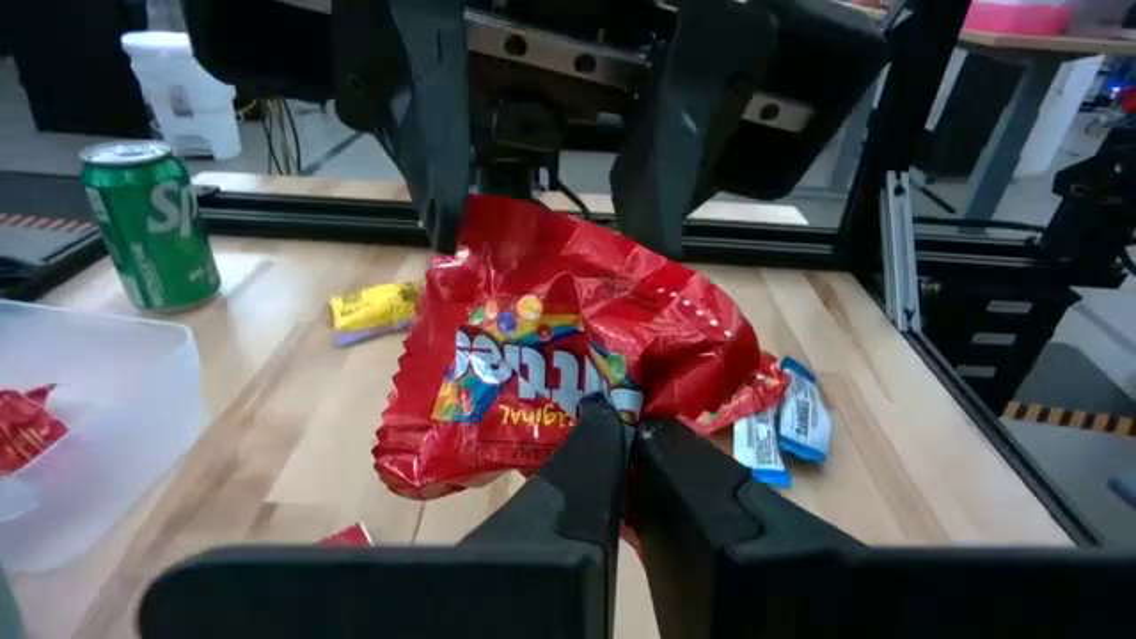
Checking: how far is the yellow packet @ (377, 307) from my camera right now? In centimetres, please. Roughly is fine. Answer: 45 cm
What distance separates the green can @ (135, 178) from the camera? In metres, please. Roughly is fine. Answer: 0.40 m
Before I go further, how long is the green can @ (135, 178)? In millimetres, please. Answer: 125 mm
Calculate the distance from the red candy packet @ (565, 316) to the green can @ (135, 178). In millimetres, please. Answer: 434 mm
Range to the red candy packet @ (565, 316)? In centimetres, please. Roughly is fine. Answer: 11 cm
